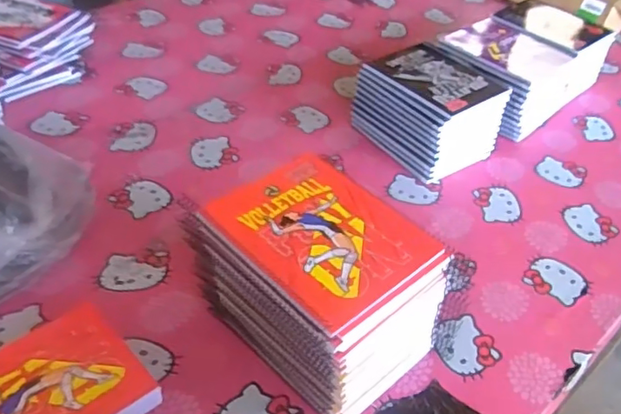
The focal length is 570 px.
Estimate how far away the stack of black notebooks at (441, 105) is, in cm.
96.8
